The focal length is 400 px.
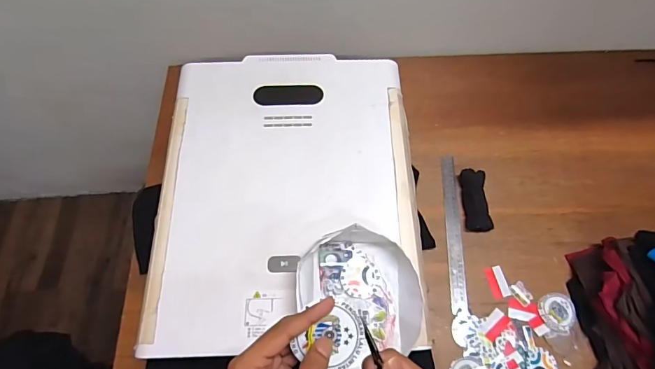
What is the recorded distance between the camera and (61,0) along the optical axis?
1531mm

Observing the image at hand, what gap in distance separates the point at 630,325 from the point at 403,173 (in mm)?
427

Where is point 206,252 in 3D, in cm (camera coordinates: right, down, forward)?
(-17.9, 10.1, 59.1)

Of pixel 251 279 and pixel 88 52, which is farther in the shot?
pixel 88 52

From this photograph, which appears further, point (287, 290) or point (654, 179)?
point (654, 179)

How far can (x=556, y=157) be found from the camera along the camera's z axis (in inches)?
33.35

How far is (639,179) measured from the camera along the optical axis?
0.816m

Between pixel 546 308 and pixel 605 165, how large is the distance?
0.348 meters

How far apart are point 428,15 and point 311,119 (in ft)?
2.146

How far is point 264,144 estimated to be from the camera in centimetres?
66.8

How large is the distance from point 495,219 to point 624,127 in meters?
0.385

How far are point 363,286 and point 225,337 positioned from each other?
0.657ft

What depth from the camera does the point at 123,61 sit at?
1.755m

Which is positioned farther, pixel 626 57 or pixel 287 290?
pixel 626 57

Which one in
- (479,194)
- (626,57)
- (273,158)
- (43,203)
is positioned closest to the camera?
(273,158)

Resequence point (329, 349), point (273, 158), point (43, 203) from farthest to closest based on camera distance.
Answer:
point (43, 203)
point (273, 158)
point (329, 349)

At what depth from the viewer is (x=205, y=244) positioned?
0.596 m

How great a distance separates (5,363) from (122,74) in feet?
4.047

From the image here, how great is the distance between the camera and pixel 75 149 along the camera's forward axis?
1686 millimetres

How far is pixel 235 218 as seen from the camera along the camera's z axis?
61.4 cm

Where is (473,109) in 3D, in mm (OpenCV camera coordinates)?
(330, -169, 897)

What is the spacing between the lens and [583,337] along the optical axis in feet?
2.259

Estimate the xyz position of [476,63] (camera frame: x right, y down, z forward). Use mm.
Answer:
(366, -297, 972)
